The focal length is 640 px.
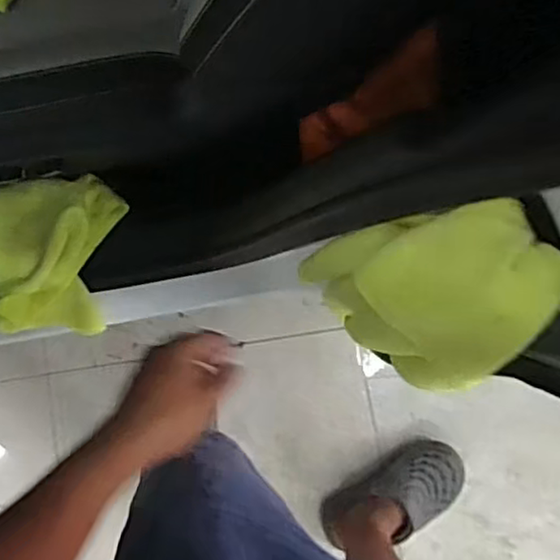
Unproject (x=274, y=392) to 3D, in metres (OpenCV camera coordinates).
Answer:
(-0.020, 0.210, 1.309)

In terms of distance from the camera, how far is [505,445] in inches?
53.95

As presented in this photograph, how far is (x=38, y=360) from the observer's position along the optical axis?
4.049ft

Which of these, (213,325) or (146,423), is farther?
(213,325)

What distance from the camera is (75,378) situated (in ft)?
4.120

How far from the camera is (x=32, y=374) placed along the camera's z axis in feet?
4.068

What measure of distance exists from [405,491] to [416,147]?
98.6 centimetres

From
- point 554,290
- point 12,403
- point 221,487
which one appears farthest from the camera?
point 12,403

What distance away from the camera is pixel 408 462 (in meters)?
1.277

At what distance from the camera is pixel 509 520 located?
4.535 feet

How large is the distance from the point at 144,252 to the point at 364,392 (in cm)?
65.4

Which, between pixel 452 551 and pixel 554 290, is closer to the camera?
pixel 554 290

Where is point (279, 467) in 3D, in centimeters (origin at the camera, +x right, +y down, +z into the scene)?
(-1.3, 34.5, 130.9)

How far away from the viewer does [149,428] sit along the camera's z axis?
19.17 inches

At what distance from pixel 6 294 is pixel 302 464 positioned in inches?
29.56

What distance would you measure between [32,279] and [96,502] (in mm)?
359

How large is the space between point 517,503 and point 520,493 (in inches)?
0.81

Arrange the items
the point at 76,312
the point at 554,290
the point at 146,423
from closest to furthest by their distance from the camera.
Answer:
the point at 554,290 → the point at 146,423 → the point at 76,312

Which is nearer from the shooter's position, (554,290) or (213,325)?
(554,290)

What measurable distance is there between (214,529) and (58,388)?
2.426 ft

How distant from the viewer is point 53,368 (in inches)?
48.91

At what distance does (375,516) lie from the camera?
123.4cm

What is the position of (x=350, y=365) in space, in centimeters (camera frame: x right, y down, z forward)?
(12.3, 15.5, 131.5)
